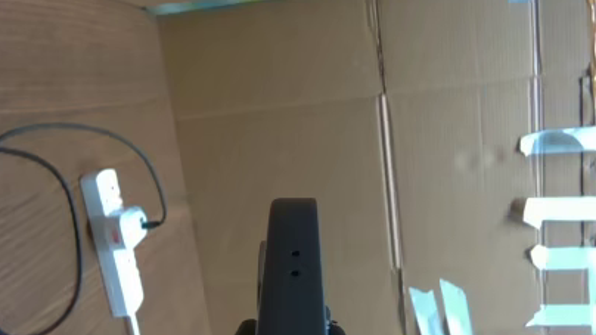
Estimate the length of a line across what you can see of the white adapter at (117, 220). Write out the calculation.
Physical size ≈ 20.1 cm
Endpoints: (105, 171), (138, 305)
Apparent size = √((138 − 105)² + (305 − 171)²) = 138 px
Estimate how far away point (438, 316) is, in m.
1.051
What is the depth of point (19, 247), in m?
0.497
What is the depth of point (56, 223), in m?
0.565
